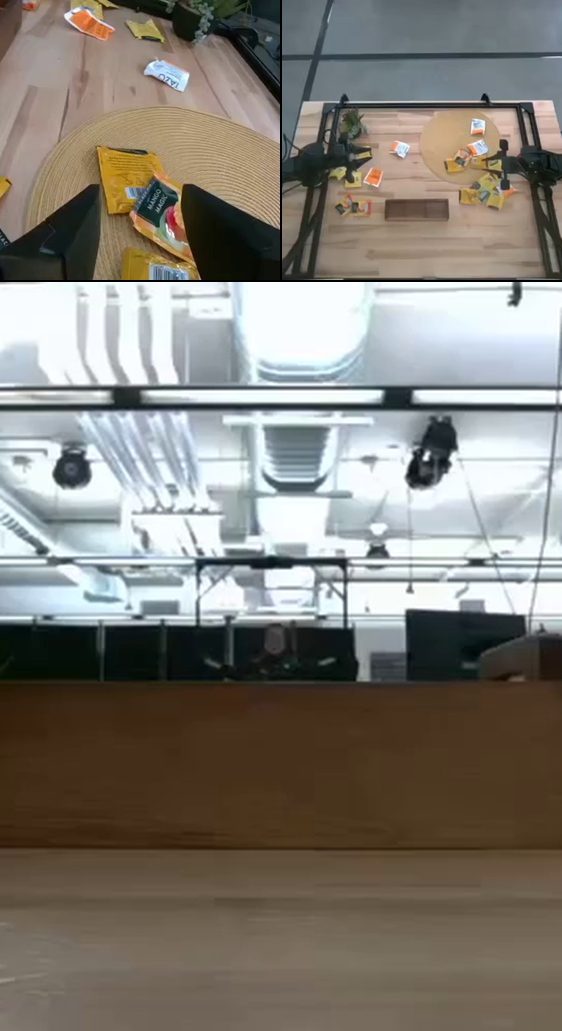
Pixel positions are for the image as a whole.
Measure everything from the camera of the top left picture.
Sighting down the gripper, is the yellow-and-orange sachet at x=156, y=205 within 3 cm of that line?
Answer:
no
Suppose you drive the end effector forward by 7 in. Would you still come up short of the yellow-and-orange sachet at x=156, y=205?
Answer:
no
